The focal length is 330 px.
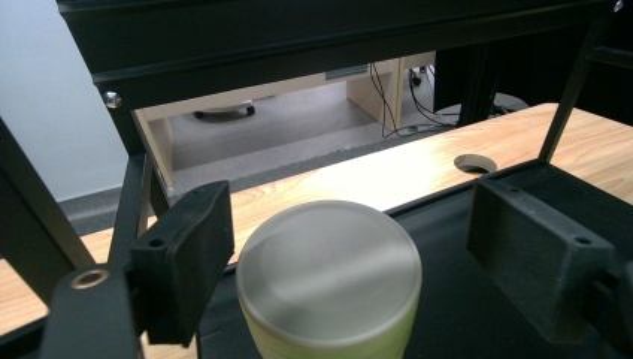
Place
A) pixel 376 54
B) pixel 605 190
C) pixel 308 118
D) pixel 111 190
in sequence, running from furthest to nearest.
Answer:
1. pixel 308 118
2. pixel 111 190
3. pixel 605 190
4. pixel 376 54

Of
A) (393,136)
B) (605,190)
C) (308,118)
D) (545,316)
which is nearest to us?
(545,316)

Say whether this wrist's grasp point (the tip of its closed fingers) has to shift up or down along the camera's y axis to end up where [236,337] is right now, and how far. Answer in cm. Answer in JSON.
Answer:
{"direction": "down", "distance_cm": 10.7}

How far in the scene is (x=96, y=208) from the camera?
146.8cm

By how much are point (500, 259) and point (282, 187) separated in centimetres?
32.7

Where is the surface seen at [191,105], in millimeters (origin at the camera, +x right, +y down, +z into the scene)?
(-595, -354, 1537)

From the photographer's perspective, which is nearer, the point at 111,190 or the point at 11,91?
the point at 11,91

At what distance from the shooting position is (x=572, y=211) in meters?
0.307

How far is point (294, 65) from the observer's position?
194 millimetres

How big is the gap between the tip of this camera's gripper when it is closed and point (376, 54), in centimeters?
13.7

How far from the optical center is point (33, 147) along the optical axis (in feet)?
4.476

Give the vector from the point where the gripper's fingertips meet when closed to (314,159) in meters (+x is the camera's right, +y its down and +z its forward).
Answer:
(-0.025, -0.119, 1.634)

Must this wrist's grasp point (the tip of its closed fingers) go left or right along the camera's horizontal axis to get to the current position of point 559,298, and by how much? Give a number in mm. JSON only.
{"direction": "right", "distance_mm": 41}

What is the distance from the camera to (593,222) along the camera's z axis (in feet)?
0.962

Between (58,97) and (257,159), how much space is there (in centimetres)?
90.0

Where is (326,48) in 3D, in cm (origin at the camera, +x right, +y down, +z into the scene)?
(0.6, -8.0, 19.6)

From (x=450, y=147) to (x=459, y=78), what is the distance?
111.7cm

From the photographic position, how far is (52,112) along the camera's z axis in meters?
1.329

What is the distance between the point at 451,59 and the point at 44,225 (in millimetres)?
1474

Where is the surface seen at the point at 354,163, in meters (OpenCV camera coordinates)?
(0.050, -0.022, 0.430)

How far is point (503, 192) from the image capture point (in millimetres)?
87

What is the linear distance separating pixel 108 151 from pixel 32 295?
1377 millimetres

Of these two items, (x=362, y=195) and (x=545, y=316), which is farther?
(x=362, y=195)

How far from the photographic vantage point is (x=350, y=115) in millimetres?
2178

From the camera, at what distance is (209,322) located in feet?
0.805

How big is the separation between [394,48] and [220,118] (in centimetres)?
226.5
